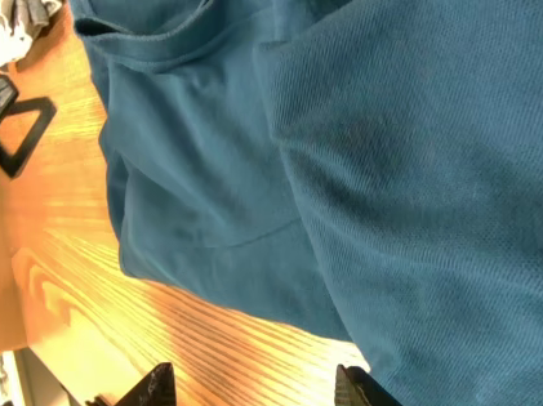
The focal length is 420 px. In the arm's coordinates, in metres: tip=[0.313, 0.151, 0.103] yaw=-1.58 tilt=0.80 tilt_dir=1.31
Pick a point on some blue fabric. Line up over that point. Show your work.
Blue fabric: pixel (394, 161)
Where the gripper would land: (462, 267)
Gap right in the picture ≈ -0.028 m
Gap up in the picture ≈ 0.043 m
Picture right, in the arm's axes = (cos(yaw), sin(yaw)) = (cos(-1.58), sin(-1.58)) = (-0.009, -1.000)
Picture up, in the arm's axes = (-sin(yaw), cos(yaw)) = (1.000, -0.009)
Move = gap right × picture right + gap up × picture up = -0.028 × (-0.009, -1.000) + 0.043 × (1.000, -0.009) = (0.043, 0.028) m
Goal = tip + move = (0.313, 0.151) + (0.043, 0.028) = (0.356, 0.179) m
Distance to move = √(0.043² + 0.028²) = 0.051 m
Lined up to begin with (within 0.02 m)? 0.051 ≥ 0.02, so no
